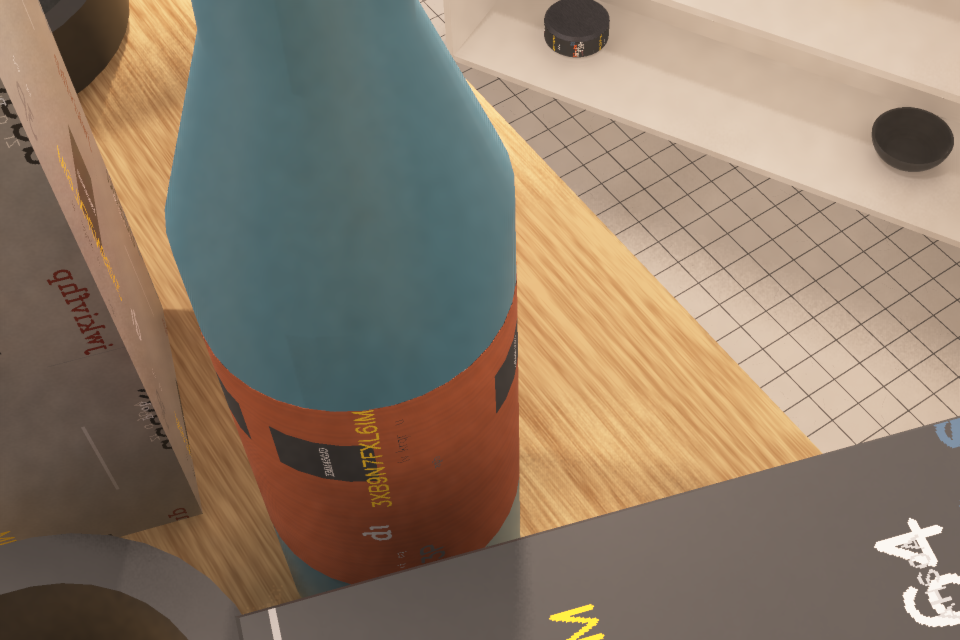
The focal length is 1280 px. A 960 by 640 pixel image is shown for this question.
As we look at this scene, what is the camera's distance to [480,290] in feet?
0.693

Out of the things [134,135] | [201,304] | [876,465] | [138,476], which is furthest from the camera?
[134,135]

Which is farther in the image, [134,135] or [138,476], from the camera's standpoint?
[134,135]

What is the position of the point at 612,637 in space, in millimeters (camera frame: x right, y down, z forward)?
(23, 54, 218)

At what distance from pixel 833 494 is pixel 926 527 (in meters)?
0.017

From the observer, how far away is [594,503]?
33.6 centimetres

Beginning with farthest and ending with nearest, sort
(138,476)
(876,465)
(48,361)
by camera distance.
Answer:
(138,476), (48,361), (876,465)

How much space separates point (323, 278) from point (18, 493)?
0.147 metres

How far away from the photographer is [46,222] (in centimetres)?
23.7

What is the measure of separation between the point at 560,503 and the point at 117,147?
19.1cm

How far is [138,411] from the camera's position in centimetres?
29.2

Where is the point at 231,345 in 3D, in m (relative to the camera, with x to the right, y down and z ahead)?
(-0.042, 0.004, 0.214)

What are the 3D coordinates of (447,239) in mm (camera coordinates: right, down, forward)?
(-5, -13, 199)

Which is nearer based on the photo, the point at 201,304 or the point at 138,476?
the point at 201,304

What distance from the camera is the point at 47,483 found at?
0.998 feet

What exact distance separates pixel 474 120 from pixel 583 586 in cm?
8.3

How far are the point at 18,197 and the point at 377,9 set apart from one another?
3.63 inches

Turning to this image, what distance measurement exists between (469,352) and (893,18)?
1291 mm

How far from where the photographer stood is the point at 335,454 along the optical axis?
0.763 feet

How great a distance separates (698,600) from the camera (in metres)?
0.221

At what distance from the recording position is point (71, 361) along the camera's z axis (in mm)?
271

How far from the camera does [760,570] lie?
0.224m
